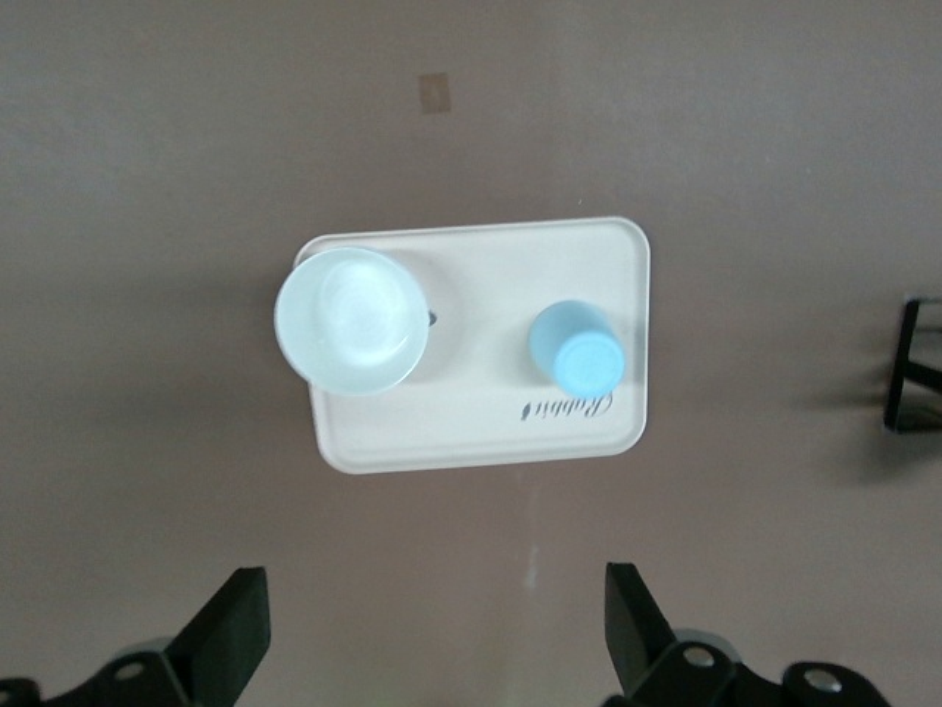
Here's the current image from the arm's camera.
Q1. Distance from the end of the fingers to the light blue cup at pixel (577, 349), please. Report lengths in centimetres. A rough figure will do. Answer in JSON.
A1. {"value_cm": 29}

